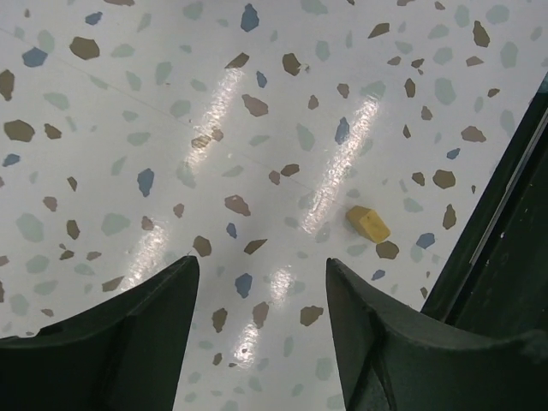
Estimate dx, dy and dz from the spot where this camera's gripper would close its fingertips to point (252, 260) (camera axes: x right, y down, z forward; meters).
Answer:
(-0.012, 0.014, 0.100)

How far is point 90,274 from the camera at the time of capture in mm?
237

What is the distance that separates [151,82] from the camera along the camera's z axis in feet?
0.750

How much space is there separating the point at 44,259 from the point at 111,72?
0.454 ft

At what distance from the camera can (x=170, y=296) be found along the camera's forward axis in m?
0.106

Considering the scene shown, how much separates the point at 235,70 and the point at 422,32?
14.1cm

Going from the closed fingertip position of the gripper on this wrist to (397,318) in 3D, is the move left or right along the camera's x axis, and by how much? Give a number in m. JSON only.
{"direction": "right", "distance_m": 0.037}

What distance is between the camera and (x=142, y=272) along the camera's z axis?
0.789 feet

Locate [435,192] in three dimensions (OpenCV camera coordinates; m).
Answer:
(0.121, -0.012, 0.258)

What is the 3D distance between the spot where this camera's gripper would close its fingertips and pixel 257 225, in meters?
0.099

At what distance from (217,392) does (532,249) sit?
0.274 metres

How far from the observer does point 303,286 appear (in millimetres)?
254

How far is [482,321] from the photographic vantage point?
26.9 centimetres

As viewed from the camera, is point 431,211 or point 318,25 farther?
point 431,211

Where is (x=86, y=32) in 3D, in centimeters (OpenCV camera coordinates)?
(-13.0, -11.7, 22.1)

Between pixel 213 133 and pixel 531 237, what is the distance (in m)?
0.263

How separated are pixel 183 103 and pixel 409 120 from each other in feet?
0.545

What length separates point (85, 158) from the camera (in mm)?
229

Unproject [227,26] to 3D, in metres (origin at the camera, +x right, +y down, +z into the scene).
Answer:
(-0.036, -0.126, 0.230)

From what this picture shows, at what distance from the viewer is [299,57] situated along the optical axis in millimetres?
237

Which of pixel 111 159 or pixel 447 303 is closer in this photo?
pixel 111 159

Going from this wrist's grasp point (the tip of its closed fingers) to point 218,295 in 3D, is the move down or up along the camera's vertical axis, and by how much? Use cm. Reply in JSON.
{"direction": "down", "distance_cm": 4.1}

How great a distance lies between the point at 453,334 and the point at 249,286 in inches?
7.67

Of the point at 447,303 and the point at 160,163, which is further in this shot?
the point at 447,303

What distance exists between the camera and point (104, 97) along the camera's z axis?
226 millimetres
